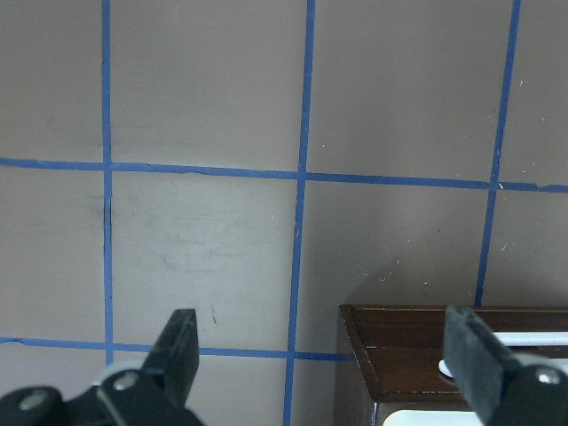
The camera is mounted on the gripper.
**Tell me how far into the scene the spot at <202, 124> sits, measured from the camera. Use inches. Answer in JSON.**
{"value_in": 19.8}

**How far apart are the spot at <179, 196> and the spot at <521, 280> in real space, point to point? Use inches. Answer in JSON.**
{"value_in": 17.7}

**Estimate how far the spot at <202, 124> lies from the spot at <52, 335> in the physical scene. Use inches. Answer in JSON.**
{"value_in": 13.3}

